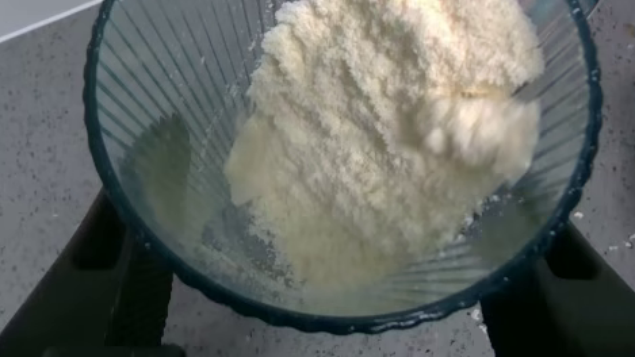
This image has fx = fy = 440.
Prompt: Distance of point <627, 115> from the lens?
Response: approx. 287mm

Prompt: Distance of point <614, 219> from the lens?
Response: approx. 266mm

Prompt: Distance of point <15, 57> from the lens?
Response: approx. 323mm

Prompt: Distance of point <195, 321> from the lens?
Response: approx. 255mm

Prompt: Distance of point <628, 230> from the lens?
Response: approx. 265mm

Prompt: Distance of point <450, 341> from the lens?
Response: approx. 248mm

